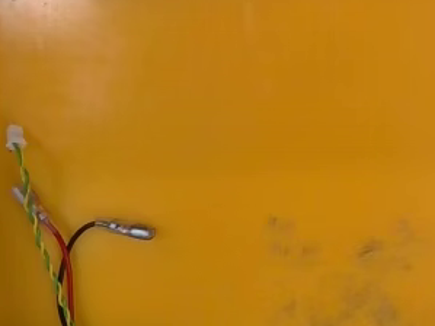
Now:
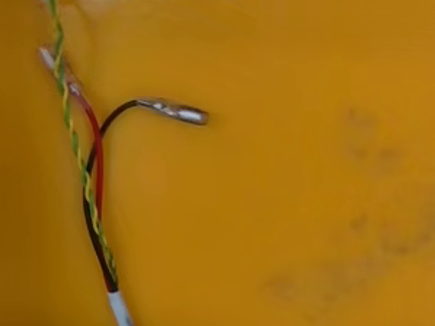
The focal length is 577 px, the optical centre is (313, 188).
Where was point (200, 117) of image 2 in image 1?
[148, 233]
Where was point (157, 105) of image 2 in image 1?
[112, 225]
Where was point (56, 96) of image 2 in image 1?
[27, 224]
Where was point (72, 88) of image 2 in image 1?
[40, 216]
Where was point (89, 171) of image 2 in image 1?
[60, 281]
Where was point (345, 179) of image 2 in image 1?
[274, 273]
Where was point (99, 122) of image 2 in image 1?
[66, 242]
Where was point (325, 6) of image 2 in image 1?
[244, 138]
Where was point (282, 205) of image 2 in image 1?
[225, 298]
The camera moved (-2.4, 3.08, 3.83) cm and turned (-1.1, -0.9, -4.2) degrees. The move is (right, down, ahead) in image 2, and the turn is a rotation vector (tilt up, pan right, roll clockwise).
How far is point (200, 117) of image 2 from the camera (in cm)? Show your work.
In image 1: (148, 233)
Lens distortion: small
Without the rotation = (148, 233) rotated by (1.1, 0.9, 4.2) degrees = (156, 210)
Disparity in y = 210 - 117 = 93 px
Pixels from centre = 210 - 188 = 22 px
Depth = (focal length * move down - pixels from centre * move ahead) / disparity = (577 * 3.08 - 22 * 3.83) / 93 = (1777.16 - 84.26) / 93 = 1692.9 / 93 = 18.2 cm
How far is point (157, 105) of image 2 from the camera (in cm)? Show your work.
In image 1: (112, 225)
Lens distortion: small
Without the rotation = (112, 225) rotated by (1.1, 0.9, 4.2) degrees = (121, 199)
Disparity in y = 199 - 105 = 94 px
Pixels from centre = 199 - 188 = 11 px
Depth = (focal length * move down - pixels from centre * move ahead) / disparity = (577 * 3.08 - 11 * 3.83) / 94 = (1777.16 - 42.13) / 94 = 1735.03 / 94 = 18.5 cm
